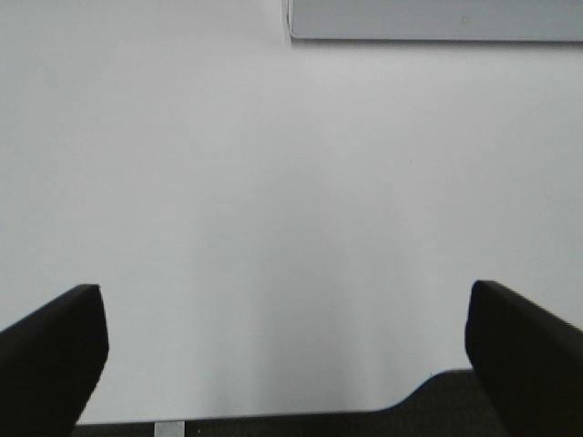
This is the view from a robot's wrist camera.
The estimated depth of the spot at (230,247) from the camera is 364 mm.
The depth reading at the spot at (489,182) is 398 mm.
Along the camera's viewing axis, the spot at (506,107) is 438 mm out.
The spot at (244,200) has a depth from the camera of 385 mm.
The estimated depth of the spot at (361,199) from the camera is 388 mm.
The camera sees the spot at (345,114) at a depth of 429 mm.
